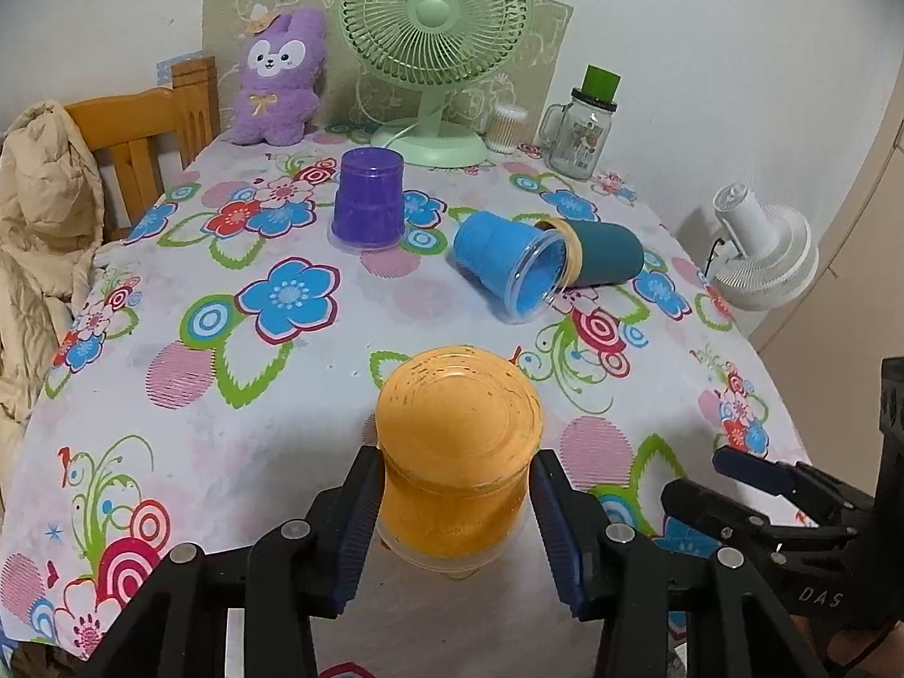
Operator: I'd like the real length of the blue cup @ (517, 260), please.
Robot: Approx. 3.8 inches.
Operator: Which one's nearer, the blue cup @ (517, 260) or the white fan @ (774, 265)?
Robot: The blue cup.
